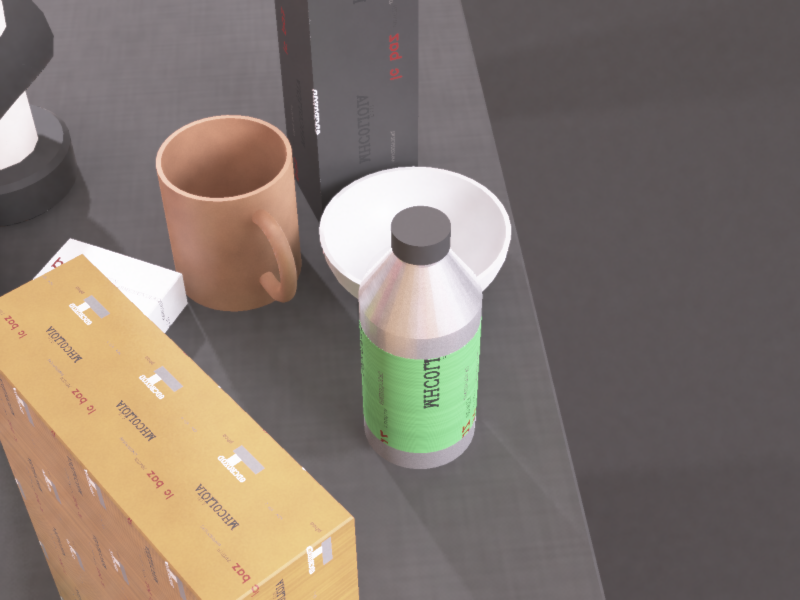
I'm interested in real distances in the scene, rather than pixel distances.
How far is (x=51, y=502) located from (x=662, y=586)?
0.978 m

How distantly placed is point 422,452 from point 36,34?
379mm

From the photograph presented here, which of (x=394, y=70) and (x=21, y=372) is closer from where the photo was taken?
(x=21, y=372)

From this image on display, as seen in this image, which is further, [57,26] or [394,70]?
[57,26]

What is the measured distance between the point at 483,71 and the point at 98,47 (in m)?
1.123

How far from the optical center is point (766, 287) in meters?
1.692

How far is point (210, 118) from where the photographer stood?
2.573ft

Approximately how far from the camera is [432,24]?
102.1 cm

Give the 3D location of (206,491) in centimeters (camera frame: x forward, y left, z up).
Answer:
(43.4, 6.7, -6.7)

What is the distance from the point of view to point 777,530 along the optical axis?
55.93 inches

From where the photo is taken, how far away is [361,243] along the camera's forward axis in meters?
0.821

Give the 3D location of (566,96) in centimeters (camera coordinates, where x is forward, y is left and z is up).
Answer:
(199.6, -26.7, 32.6)

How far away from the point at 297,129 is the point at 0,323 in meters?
0.375

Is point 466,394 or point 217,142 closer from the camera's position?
point 466,394

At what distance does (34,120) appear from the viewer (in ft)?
2.883

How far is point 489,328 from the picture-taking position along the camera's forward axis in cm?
78.4

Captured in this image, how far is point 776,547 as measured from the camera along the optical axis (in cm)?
140.5

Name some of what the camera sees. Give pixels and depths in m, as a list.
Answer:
- bottle [420,344]: 0.633 m
